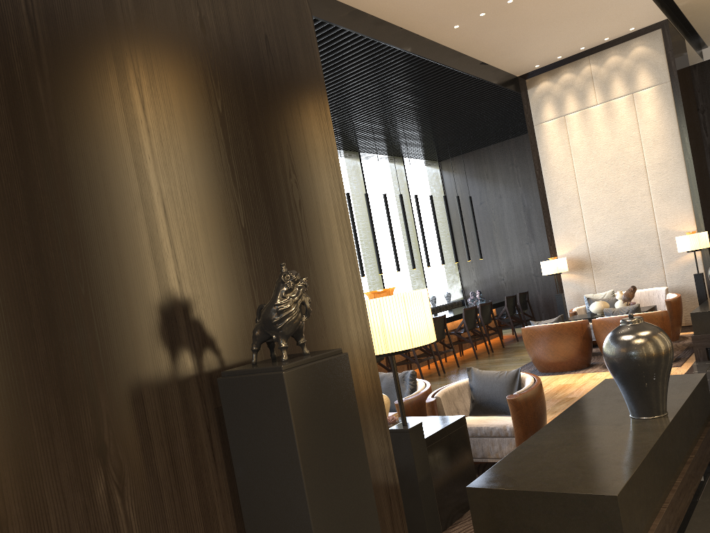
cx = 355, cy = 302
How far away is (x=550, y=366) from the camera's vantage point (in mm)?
7264

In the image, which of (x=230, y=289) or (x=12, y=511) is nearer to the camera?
(x=12, y=511)

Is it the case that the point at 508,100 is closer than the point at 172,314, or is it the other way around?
the point at 172,314

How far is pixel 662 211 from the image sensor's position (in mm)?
8474

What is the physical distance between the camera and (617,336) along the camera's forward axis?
2.89m

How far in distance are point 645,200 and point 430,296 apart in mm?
5275

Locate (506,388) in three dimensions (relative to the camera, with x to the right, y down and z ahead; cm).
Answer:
(103, 59, 418)

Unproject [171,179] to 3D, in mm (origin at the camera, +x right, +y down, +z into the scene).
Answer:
(-472, -318, 1580)

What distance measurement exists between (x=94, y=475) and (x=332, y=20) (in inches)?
216

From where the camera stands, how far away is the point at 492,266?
43.8 ft

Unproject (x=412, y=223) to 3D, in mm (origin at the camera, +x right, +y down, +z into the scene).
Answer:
(1191, -1626, 12629)

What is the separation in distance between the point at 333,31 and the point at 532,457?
4.87m

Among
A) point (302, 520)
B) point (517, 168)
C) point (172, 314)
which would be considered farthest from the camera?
point (517, 168)

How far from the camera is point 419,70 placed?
300 inches

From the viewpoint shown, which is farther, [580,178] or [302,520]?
[580,178]

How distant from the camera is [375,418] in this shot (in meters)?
2.10

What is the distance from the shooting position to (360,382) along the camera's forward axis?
2.06 m

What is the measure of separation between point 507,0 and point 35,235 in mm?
6652

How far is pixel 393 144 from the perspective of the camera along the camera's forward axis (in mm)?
11328

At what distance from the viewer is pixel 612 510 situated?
6.83 feet

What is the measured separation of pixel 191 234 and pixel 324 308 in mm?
536

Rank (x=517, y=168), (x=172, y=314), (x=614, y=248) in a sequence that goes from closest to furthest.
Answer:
(x=172, y=314)
(x=614, y=248)
(x=517, y=168)

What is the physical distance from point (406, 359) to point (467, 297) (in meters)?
5.26
